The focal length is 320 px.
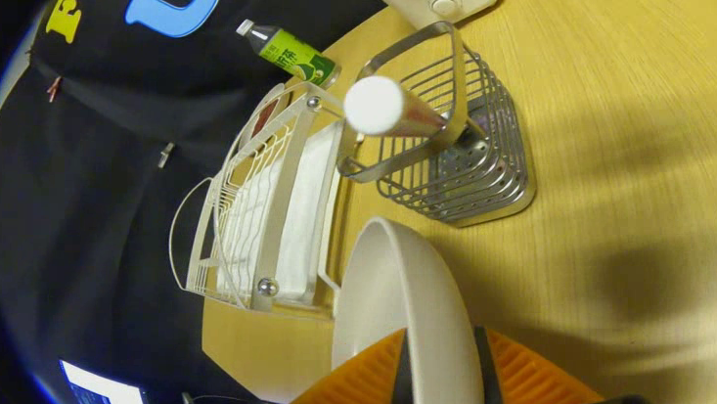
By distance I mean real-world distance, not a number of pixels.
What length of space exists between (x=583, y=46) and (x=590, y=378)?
0.263 m

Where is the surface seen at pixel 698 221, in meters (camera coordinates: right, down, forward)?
(0.160, 0.010, 0.087)

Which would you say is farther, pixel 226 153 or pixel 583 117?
pixel 226 153

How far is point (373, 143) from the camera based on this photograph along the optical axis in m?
0.337

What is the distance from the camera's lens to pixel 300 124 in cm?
29.9

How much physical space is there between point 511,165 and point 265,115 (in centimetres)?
67.2

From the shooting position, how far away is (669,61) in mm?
114

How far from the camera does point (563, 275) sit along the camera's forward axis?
0.141 meters

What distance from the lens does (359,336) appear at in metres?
0.229

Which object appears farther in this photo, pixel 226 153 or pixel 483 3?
pixel 226 153

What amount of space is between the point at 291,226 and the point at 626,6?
451mm

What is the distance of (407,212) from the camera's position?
10.08 inches

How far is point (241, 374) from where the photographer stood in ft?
1.509

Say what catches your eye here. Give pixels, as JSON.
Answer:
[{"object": "plate", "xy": [411, 313]}, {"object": "basket", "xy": [460, 146]}, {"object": "spoon", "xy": [390, 108]}]

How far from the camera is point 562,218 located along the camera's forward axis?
15.2 centimetres

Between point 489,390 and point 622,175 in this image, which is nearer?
point 489,390

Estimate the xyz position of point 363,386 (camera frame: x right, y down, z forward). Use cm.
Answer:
(-0.3, 6.9, 9.0)

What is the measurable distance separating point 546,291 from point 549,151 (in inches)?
4.00
